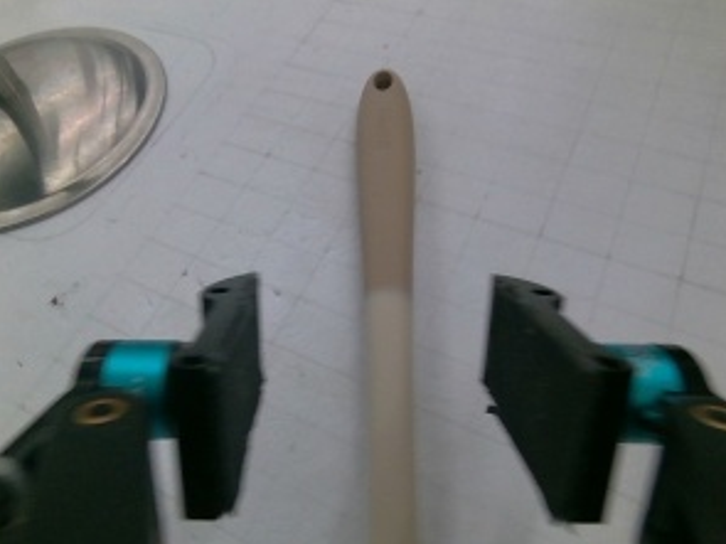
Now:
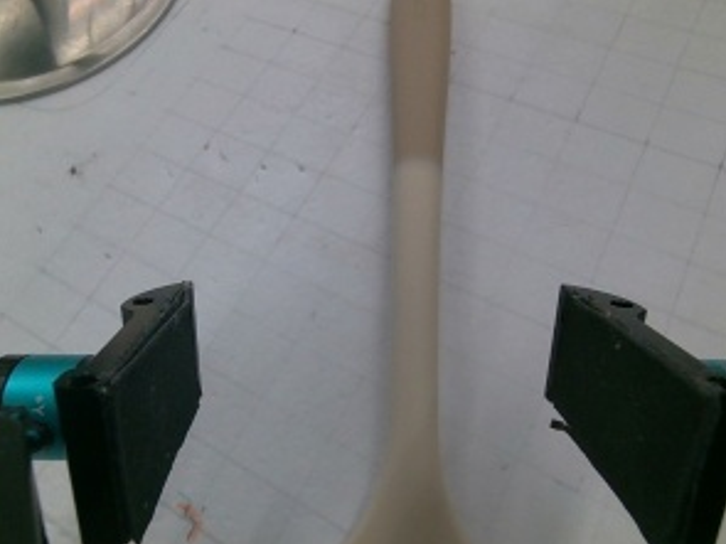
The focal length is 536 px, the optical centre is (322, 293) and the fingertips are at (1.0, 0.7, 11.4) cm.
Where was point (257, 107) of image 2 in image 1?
[233, 231]
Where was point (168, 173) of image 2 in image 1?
[148, 302]
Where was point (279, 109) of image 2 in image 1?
[255, 233]
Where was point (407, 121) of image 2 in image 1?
[377, 243]
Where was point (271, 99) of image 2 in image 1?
[247, 224]
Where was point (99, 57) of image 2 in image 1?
[84, 185]
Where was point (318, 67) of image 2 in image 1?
[292, 190]
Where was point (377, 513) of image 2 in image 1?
out of view
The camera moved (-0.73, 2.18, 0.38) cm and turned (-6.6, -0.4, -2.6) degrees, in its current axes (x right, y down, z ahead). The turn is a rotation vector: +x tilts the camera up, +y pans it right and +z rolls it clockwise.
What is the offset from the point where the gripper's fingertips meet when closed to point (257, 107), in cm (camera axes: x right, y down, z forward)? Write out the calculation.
Match in image 1: (233, 231)
Lens distortion: small
Without the rotation = (233, 231) rotated by (6.6, 0.4, 2.6) degrees = (239, 163)
Parallax in y = 163 − 107 = 56 px
Pixels from centre = 163 − 293 = -130 px
Depth = (focal length × move down − pixels from centre × move ahead) ÷ parallax = (536 × 2.18 − (-130) × 0.38) ÷ 56 = (1168.48 − (-49.4)) ÷ 56 = 1217.88 ÷ 56 = 21.7 cm
Right of the camera = (x − centre x) × depth ÷ focal length = (257 − 322) × 21.7 ÷ 536 = -2.6 cm
Down from the camera = (y − centre y) × depth ÷ focal length = (107 − 293) × 21.7 ÷ 536 = -7.5 cm
From the fingertips = (right, down, depth) − fingertips = (-2.6, -7.5, 21.7) − (1.0, 0.7, 11.4) = (-3.6, -8.2, 10.3) cm
Would the fingertips close on that exact spot? no
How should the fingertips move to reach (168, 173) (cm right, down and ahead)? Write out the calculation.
Match in image 1: (148, 302)
Lens distortion: small
Without the rotation = (148, 302) rotated by (6.6, 0.4, 2.6) degrees = (152, 232)
Parallax in y = 232 − 173 = 59 px
Pixels from centre = 232 − 293 = -61 px
Depth = (focal length × move down − pixels from centre × move ahead) ÷ parallax = (536 × 2.18 − (-61) × 0.38) ÷ 59 = (1168.48 − (-23.18)) ÷ 59 = 1191.66 ÷ 59 = 20.2 cm
Right of the camera = (x − centre x) × depth ÷ focal length = (168 − 322) × 20.2 ÷ 536 = -5.8 cm
Down from the camera = (y − centre y) × depth ÷ focal length = (173 − 293) × 20.2 ÷ 536 = -4.5 cm
From the fingertips = (right, down, depth) − fingertips = (-5.8, -4.5, 20.2) − (1.0, 0.7, 11.4) = (-6.8, -5.2, 8.8) cm
Would the fingertips close on that exact spot? no
